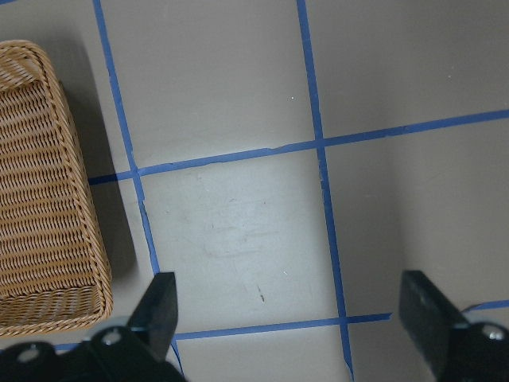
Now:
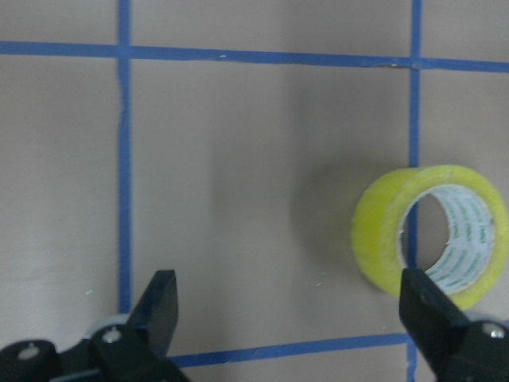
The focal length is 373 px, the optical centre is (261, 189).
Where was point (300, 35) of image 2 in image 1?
out of view
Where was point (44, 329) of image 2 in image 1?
[268, 125]
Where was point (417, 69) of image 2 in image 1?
out of view
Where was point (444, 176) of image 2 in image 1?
out of view
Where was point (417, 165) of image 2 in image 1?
out of view
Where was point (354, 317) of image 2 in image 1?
[478, 100]
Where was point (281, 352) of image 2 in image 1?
[422, 129]
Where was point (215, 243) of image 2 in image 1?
[369, 56]
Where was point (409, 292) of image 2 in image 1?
on the gripper
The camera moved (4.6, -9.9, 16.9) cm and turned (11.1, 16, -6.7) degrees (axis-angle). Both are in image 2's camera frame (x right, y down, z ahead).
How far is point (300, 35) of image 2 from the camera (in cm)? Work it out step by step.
Match in image 1: out of view, so can't triangulate
Depth ≈ 30.2 cm
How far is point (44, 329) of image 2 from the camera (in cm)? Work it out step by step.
Match in image 1: (268, 125)
Lens distortion: small
Without the rotation = (268, 125) rotated by (-11.1, -16, 6.7) degrees = (166, 192)
Parallax in y = 192 - 329 = -137 px
Pixels from centre = 192 - 189 = 3 px
Depth = (focal length * move down - pixels from centre * move ahead) / parallax = (373 * (-9.9) - 3 * 16.9) / (-137) = (-3692.7 - 50.7) / (-137) = -3743.4 / (-137) = 27.3 cm
